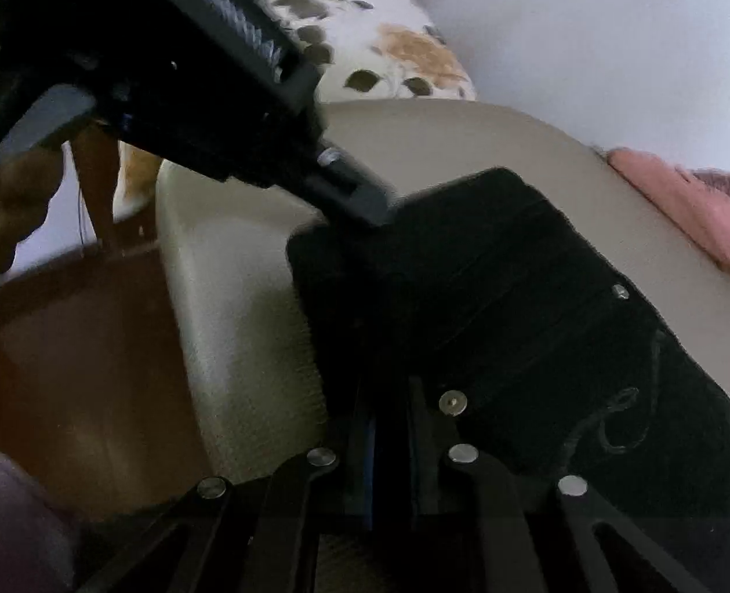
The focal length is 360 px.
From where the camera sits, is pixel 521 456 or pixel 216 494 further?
pixel 521 456

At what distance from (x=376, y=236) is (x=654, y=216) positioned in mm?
403

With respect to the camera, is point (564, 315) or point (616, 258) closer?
point (564, 315)

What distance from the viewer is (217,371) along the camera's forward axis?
0.141 meters

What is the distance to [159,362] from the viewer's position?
800mm

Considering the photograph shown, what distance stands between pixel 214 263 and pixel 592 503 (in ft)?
0.647

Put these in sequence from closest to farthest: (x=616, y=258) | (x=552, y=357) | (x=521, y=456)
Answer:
(x=521, y=456)
(x=552, y=357)
(x=616, y=258)

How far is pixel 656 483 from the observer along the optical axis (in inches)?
3.49

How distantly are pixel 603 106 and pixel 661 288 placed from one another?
50.1 centimetres

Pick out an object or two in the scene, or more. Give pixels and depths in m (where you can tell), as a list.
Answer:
- black pants (508, 307): 0.144 m
- beige mattress (229, 307): 0.167 m
- floral pillow (380, 35): 0.478 m
- wooden floor (73, 365)

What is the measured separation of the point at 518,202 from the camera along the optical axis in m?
0.180

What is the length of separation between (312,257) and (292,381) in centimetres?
5.4

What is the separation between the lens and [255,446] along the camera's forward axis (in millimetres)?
120

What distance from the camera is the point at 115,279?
969 millimetres

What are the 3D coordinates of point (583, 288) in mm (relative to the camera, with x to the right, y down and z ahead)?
(105, -4, 149)

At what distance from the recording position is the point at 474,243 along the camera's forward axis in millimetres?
164

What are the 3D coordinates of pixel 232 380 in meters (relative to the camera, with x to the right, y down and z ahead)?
(-0.055, 0.035, 0.139)

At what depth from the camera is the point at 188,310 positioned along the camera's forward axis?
0.163m
